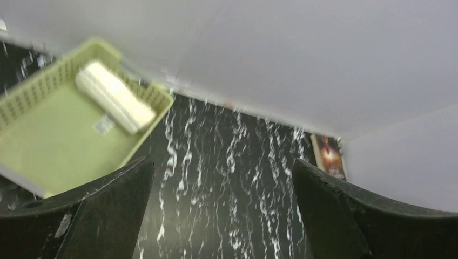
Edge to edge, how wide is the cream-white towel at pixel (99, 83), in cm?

6.6 centimeters

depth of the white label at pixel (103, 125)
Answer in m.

0.504 meters

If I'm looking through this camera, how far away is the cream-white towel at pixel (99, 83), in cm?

46.5 centimeters

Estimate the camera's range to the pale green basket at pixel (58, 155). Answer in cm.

44.1 centimeters

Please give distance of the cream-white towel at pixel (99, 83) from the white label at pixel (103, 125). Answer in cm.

9.2 centimeters

